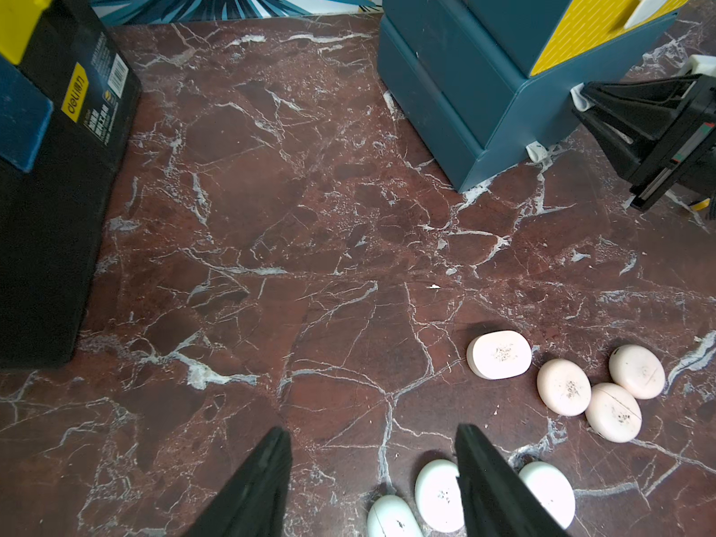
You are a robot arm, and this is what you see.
camera-to-pixel (164, 216) minus camera-to-pixel (579, 44)?
Answer:
5 inches
need distance pixel (164, 216) to pixel (579, 44)
Answer:
16 inches
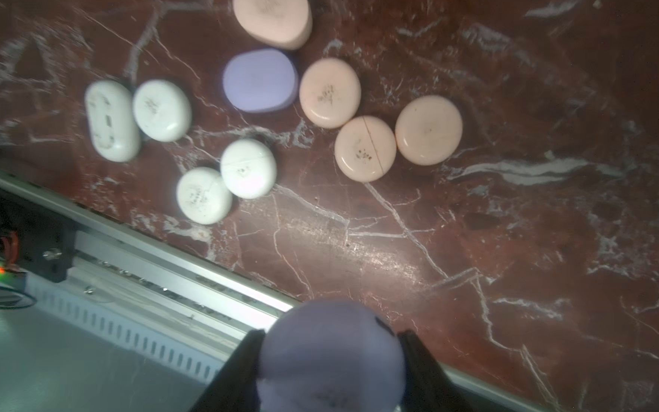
camera-to-pixel (52, 322) minus camera-to-pixel (494, 360)?
Answer:
2 inches
need distance pixel (62, 138) to pixel (61, 398)
Answer:
12 inches
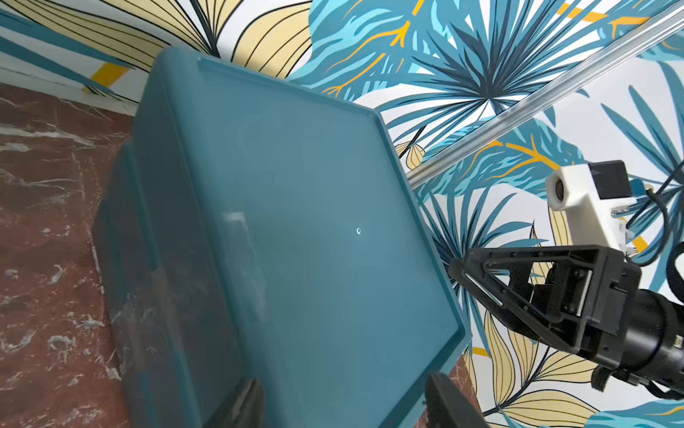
camera-to-pixel (517, 178) minus camera-to-pixel (41, 132)?
Answer:
16 inches
need distance pixel (41, 132) to pixel (639, 204)
Answer:
34 inches
